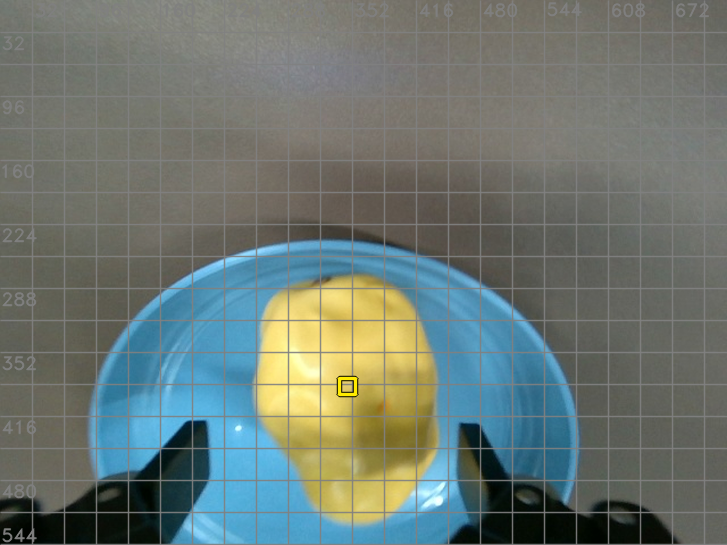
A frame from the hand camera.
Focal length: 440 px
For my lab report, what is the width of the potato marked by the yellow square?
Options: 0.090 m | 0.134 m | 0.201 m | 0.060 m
0.060 m
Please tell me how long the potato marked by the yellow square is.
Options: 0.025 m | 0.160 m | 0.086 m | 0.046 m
0.086 m
